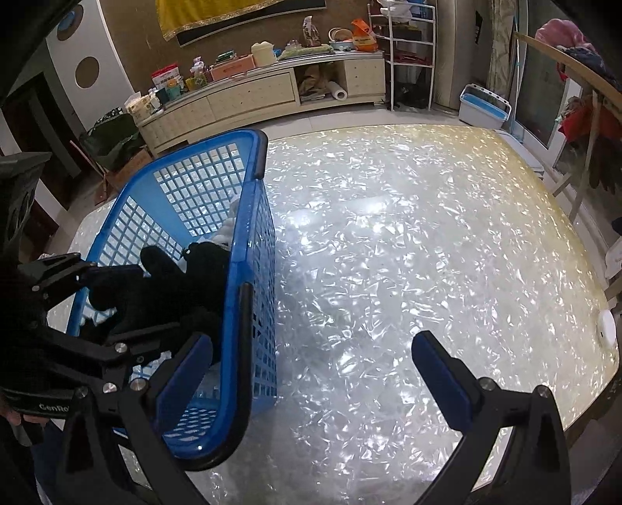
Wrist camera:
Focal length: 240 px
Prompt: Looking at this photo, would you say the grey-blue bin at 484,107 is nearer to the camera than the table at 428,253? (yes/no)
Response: No

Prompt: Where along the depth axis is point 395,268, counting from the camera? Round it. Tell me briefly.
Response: Measured from the camera, point 395,268 is 25 cm away.

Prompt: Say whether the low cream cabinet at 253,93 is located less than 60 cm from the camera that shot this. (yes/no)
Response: No

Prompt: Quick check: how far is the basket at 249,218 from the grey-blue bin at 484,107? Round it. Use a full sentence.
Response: Measured in 3D, the distance from the basket at 249,218 to the grey-blue bin at 484,107 is 178 cm.

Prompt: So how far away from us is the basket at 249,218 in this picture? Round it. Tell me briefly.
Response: The basket at 249,218 is at a depth of 13 cm.

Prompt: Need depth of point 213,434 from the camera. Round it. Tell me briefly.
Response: The depth of point 213,434 is 7 cm.

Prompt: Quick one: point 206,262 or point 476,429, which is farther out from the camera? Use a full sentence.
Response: In terms of distance to the camera, between point 476,429 and point 206,262 the larger belongs to point 206,262.

